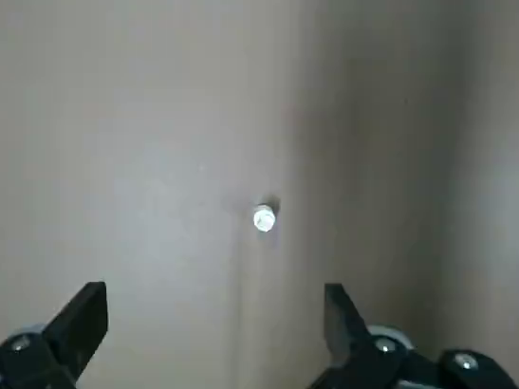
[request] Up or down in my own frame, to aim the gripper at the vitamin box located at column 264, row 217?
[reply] Down.
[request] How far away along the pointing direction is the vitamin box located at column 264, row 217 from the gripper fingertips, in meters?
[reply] 0.404 meters.
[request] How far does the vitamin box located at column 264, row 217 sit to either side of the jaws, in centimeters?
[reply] 4.3 centimeters right.
